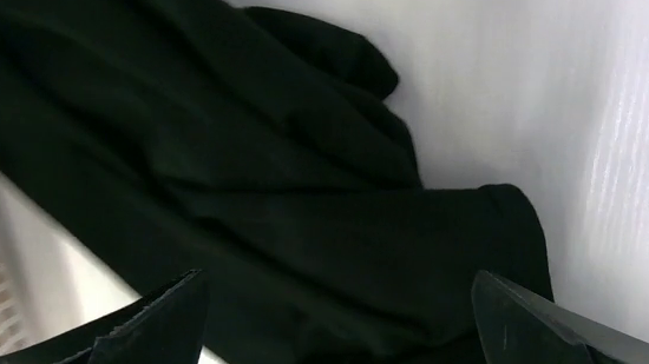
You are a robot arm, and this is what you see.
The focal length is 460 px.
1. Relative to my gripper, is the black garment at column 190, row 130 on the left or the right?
left
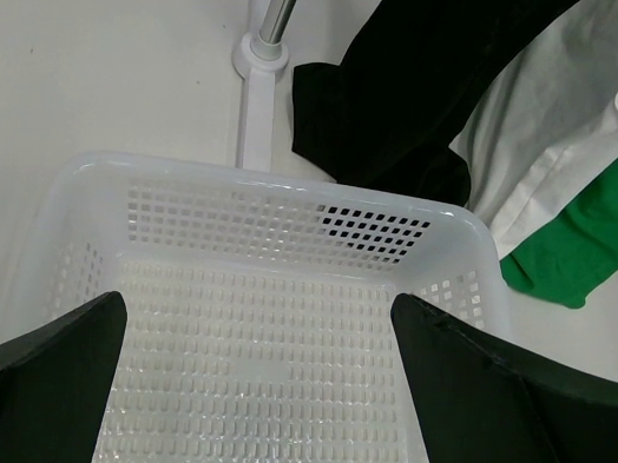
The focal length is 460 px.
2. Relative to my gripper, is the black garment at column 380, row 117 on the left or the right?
right
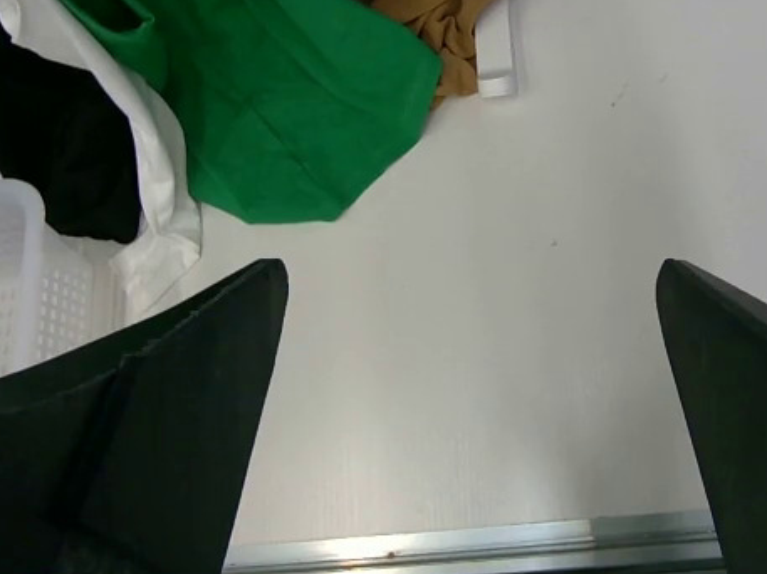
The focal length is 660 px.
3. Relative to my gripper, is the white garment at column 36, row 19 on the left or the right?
left
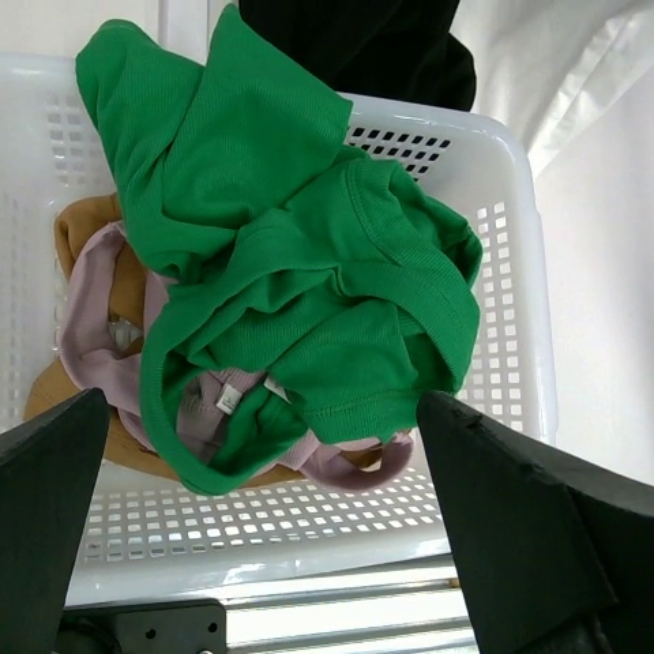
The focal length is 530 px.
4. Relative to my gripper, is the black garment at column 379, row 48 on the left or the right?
right
